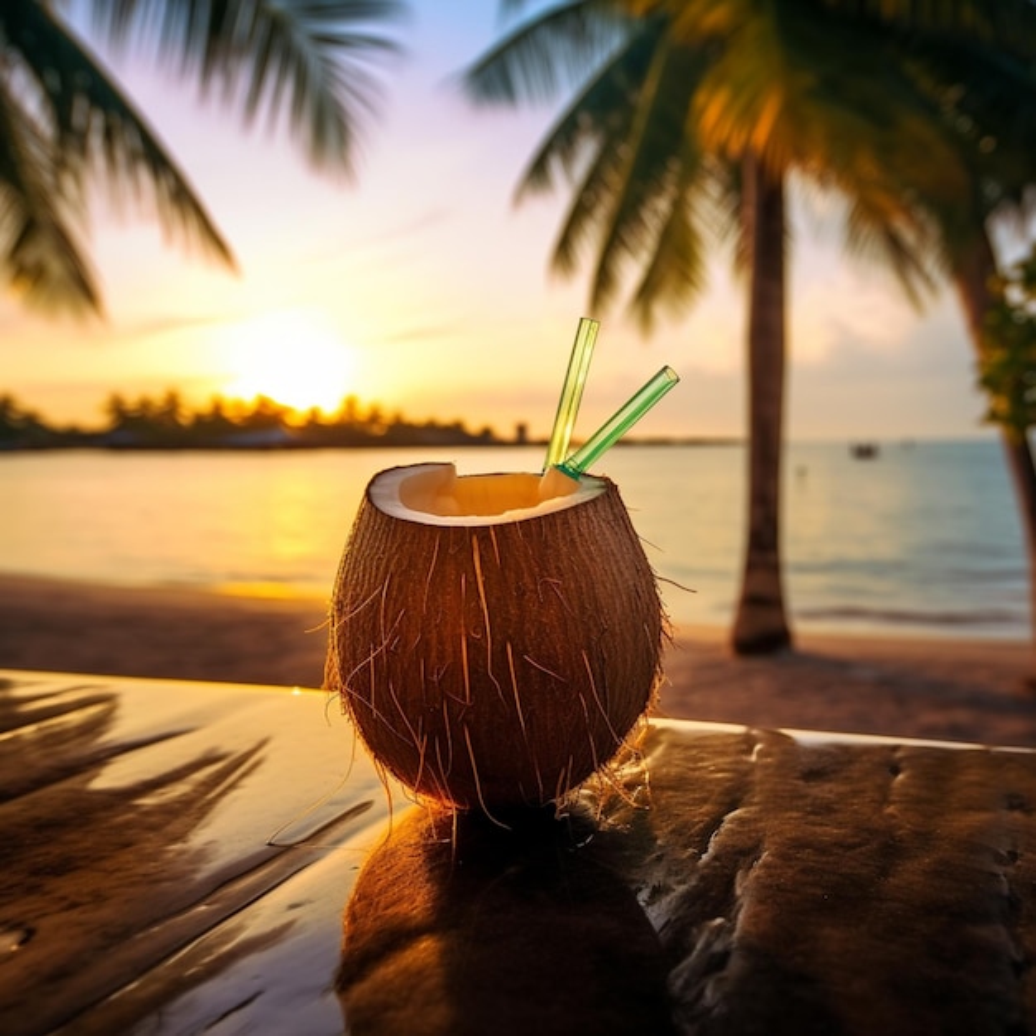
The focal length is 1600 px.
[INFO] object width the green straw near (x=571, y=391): 0.008 meters
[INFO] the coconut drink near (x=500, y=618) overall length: 0.179 meters
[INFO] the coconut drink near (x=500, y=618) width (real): 0.120 meters
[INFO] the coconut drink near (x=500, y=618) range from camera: 0.565 meters
